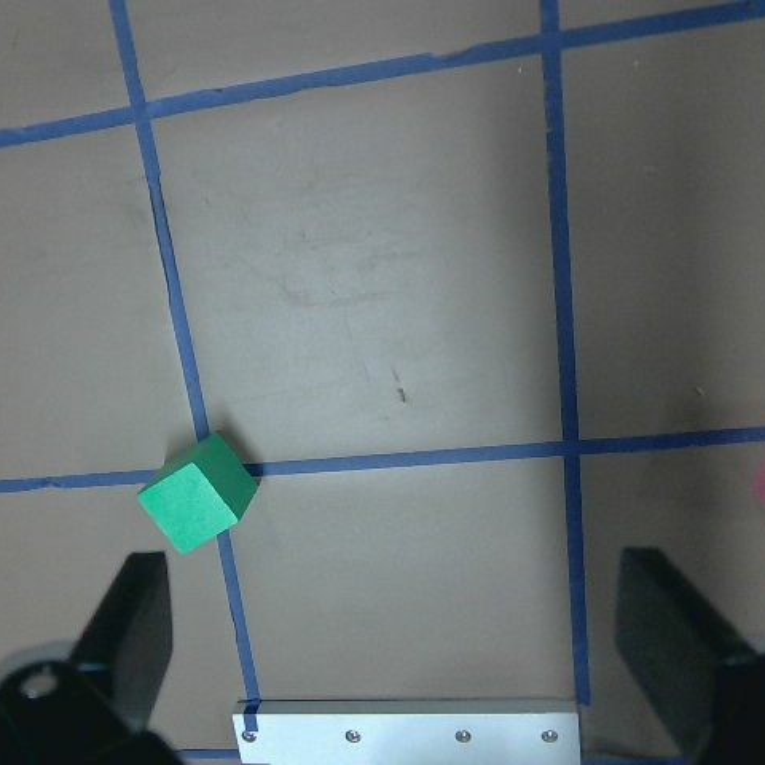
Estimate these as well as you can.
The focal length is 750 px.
If I wanted my jaws lined up with the green cube, how far would I slide sideways?
=> 10.2 centimetres left.
if the hand moves 20 centimetres straight ahead, does it still fall short of the green cube
=> Yes.
